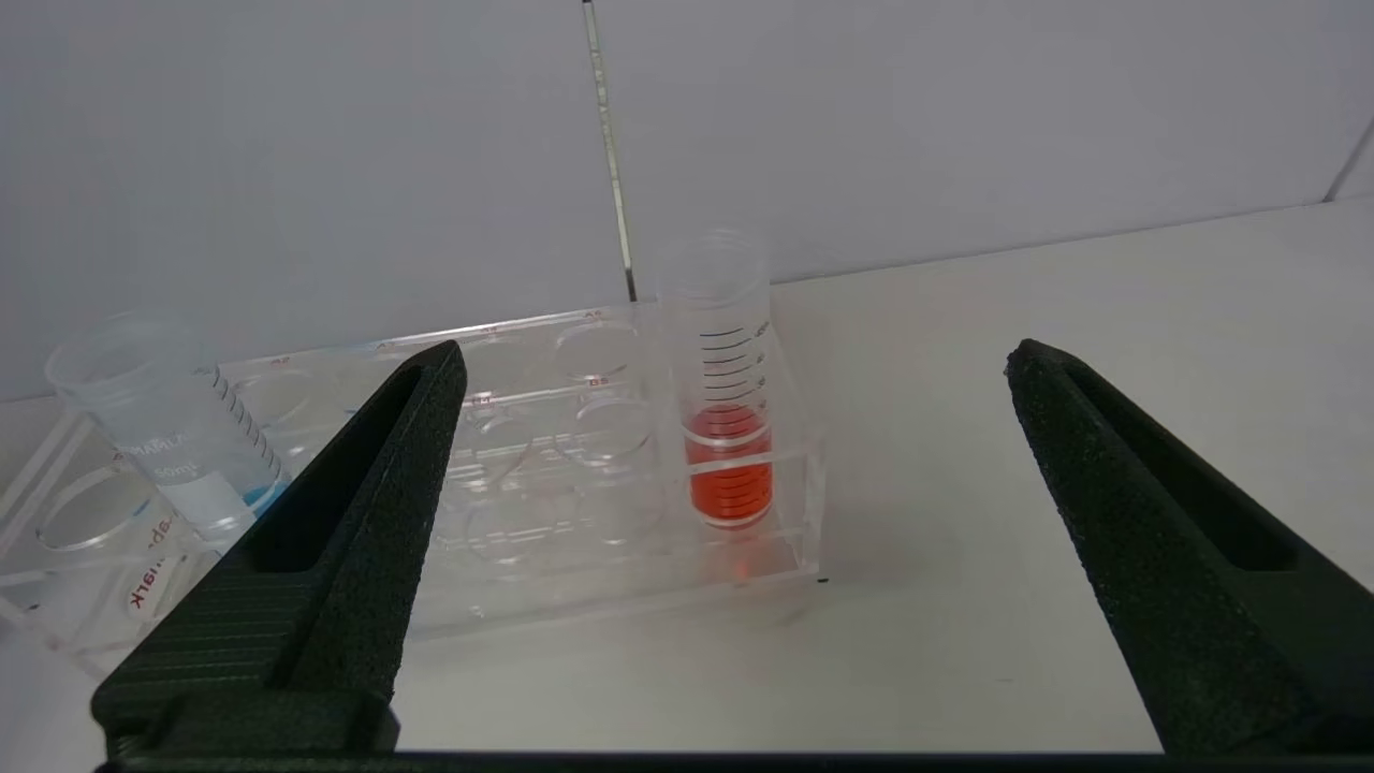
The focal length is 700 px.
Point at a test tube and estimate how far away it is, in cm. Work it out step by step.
Pixel: (135, 377)
Edges: (130, 460), (219, 370)
Span in the image = sqrt((219 - 130)^2 + (460 - 370)^2) = 127 px
Real span ≈ 3.0 cm
Depth = focal length * real span / span in the image = 700 * 3.0 / 127 = 16.5 cm
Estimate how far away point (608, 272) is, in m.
0.36
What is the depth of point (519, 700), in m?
0.23
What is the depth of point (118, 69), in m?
0.27
